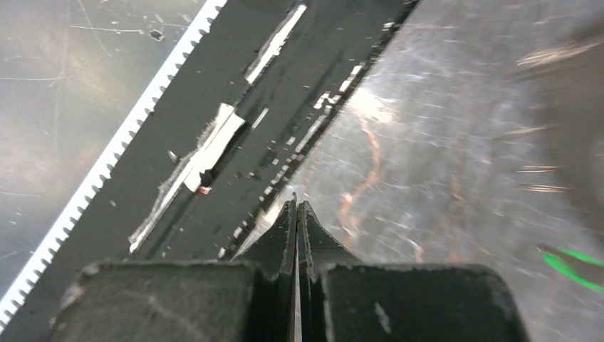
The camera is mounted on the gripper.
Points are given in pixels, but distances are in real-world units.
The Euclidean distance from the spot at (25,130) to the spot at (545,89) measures 16.0 in.
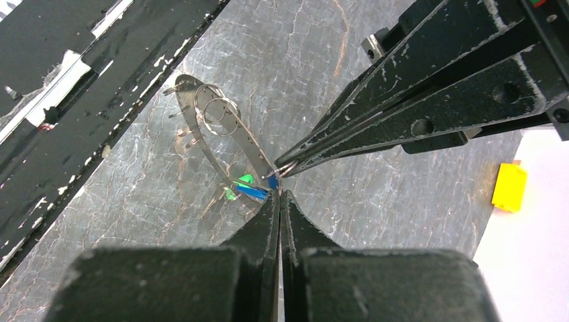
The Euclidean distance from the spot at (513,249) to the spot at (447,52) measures 28.2 in.
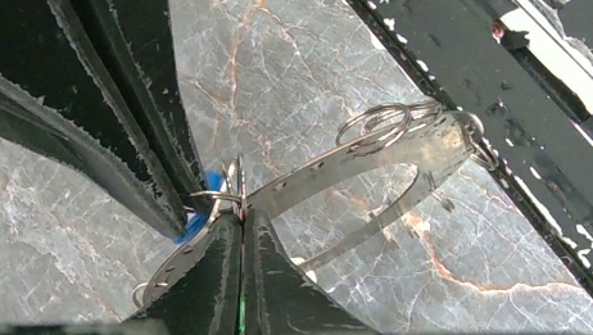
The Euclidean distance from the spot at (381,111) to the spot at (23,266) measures 10.3 in.
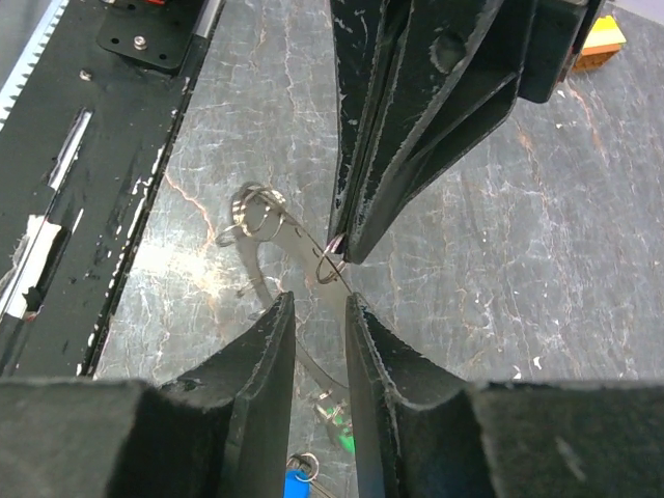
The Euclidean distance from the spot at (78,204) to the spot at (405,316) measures 10.7 in.
